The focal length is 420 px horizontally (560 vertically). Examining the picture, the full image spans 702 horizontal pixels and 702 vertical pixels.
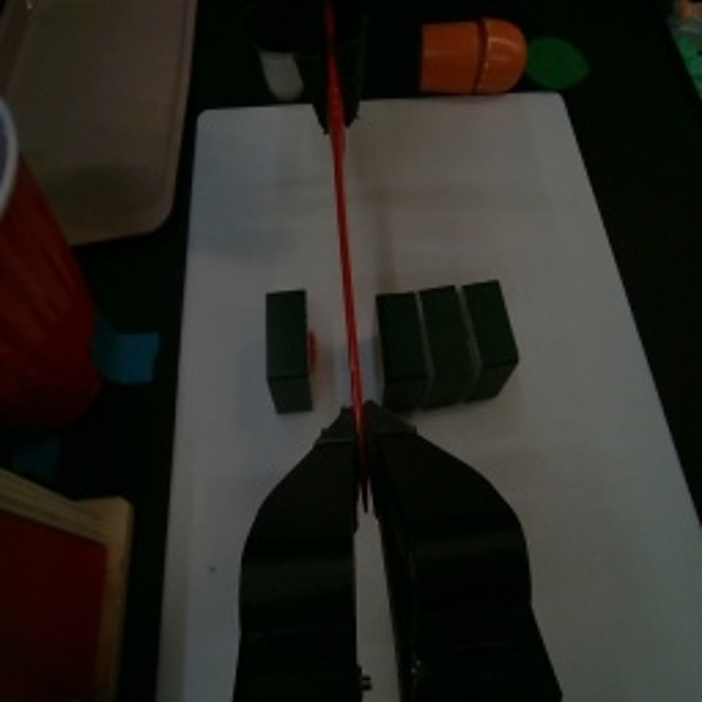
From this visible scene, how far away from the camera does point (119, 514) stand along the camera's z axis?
0.198 meters

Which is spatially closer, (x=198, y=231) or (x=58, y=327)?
(x=58, y=327)

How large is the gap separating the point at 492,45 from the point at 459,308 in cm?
16.3

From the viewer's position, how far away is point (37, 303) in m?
0.170

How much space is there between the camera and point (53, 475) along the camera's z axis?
206 mm

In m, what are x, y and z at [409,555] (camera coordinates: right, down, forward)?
(0.010, 0.026, 0.075)

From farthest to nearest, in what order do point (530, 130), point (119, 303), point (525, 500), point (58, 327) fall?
point (530, 130) → point (119, 303) → point (525, 500) → point (58, 327)

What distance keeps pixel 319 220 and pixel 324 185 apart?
0.070 feet

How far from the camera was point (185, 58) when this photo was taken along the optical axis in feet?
0.976

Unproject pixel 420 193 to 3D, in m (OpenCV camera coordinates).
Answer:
(0.044, -0.078, 0.267)

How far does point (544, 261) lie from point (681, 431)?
9.8cm

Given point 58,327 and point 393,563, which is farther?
point 58,327

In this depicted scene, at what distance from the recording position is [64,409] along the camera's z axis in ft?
0.672

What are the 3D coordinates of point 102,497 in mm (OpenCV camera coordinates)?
(-120, 51, 203)

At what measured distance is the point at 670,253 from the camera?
0.839 ft

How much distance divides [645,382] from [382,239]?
0.516 ft

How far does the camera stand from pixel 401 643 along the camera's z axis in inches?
4.03

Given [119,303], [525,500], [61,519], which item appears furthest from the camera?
[119,303]

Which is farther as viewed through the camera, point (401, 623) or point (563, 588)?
point (563, 588)

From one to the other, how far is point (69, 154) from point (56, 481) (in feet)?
0.538

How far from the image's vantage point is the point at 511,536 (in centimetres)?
7.3

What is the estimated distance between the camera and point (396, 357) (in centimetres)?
18.9

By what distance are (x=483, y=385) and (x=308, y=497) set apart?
14.0 centimetres
